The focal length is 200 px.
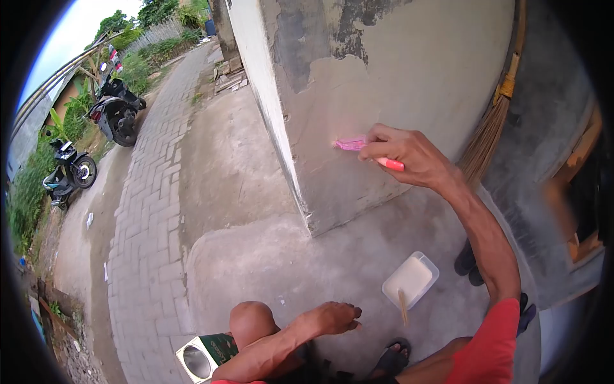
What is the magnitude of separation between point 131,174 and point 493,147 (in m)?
2.75

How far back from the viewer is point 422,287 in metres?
0.58

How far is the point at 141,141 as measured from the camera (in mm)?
1695

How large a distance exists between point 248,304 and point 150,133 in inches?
99.01

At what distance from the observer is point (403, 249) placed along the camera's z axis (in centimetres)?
70.5

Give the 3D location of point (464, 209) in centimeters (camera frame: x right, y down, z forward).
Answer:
(21.2, 1.9, 20.9)

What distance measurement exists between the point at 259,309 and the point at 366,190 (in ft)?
1.53

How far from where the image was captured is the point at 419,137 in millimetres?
237

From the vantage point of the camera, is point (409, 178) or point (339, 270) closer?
point (409, 178)

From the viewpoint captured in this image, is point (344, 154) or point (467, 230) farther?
point (344, 154)

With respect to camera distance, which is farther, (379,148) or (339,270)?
(339,270)

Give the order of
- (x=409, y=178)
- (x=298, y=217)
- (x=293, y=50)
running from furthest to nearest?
(x=298, y=217) → (x=409, y=178) → (x=293, y=50)

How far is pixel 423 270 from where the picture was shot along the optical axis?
60.0 cm

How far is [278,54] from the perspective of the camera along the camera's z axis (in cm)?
20.9

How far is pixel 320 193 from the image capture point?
0.53 meters

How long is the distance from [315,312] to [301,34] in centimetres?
43.2

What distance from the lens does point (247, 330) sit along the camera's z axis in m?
0.30

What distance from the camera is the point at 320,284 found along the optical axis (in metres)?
0.69

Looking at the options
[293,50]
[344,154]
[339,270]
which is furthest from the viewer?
[339,270]

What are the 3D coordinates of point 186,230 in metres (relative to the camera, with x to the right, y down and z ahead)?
(-0.730, 0.207, 0.991)

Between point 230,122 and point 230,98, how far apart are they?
53.6cm

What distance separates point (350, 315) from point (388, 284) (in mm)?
344

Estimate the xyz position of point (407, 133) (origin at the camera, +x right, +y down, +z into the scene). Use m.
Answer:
(0.132, -0.084, 0.233)
